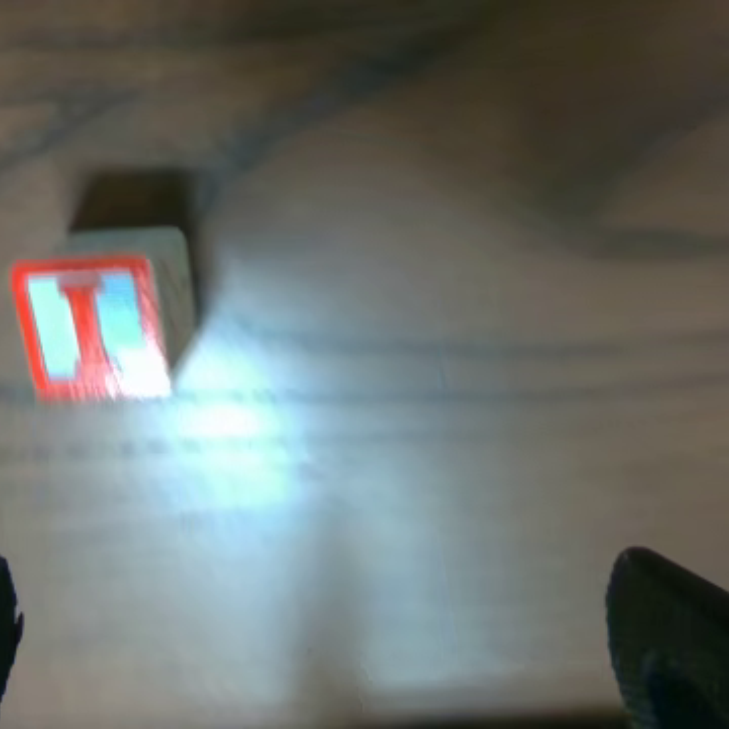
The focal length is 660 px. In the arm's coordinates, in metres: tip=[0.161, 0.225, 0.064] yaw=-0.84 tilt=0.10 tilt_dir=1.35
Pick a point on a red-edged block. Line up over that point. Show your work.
Red-edged block: at (86, 296)
Spot straight below the gripper: (321, 394)
Offset right in the image ~ -0.046 m
Offset up in the image ~ 0.033 m
Image right, in the arm's axes = (cos(yaw), sin(yaw)) = (cos(-0.84), sin(-0.84)) = (0.667, -0.745)
Image up, in the arm's axes = (-sin(yaw), cos(yaw)) = (0.745, 0.667)
Move = offset right * image right + offset up * image up = -0.046 * (0.667, -0.745) + 0.033 * (0.745, 0.667) = (-0.006, 0.056) m
Target = tip + move = (0.161, 0.225) + (-0.006, 0.056) = (0.155, 0.281) m
Length of the move = sqrt((-0.006)**2 + 0.056**2) = 0.056 m
Lined up before the move (within 0.02 m)? 0.056 >= 0.02, so no
